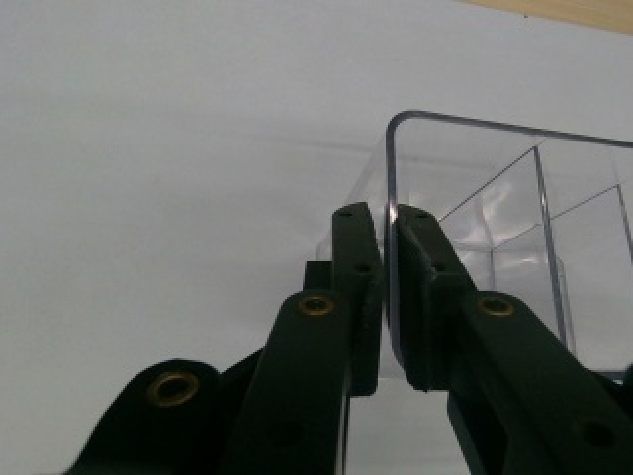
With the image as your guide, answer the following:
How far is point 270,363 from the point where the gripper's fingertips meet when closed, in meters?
0.056

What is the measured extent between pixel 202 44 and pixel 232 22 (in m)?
0.020

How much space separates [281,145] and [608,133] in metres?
0.191

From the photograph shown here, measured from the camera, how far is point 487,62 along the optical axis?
0.238 metres

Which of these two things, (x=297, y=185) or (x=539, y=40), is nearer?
(x=297, y=185)

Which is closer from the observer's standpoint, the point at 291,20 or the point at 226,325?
the point at 226,325

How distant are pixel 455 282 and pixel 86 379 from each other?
0.475ft

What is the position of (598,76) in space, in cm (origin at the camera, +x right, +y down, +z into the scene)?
(17.4, -9.9, 25.0)

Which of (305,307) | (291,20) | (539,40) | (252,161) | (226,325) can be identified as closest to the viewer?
(305,307)

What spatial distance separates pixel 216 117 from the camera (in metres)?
0.202

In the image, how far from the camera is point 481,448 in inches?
2.66

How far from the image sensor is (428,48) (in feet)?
0.768

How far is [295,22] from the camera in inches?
8.85

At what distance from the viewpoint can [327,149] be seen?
0.676 ft

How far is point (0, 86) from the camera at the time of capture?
0.191m

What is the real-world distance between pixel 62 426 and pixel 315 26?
0.210 m

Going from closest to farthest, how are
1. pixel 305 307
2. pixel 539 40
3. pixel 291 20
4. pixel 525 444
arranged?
pixel 525 444 < pixel 305 307 < pixel 291 20 < pixel 539 40

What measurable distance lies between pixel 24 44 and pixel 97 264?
106mm

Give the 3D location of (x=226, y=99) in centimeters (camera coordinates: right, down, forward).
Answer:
(-4.2, -6.5, 20.5)

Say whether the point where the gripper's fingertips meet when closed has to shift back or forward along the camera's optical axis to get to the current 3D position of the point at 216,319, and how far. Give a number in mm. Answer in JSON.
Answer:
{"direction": "forward", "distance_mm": 66}

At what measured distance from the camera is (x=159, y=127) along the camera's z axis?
0.645ft

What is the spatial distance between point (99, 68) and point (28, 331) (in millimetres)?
116

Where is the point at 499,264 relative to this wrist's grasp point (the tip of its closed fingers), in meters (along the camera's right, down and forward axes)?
(0.071, 0.011, 0.093)

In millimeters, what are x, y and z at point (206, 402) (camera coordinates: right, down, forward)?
(-14, 22, 58)

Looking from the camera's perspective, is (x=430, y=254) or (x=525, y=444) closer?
(x=525, y=444)

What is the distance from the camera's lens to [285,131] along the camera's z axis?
8.09 inches

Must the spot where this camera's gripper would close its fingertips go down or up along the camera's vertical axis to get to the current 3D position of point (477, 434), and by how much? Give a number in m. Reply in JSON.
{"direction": "down", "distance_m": 0.031}
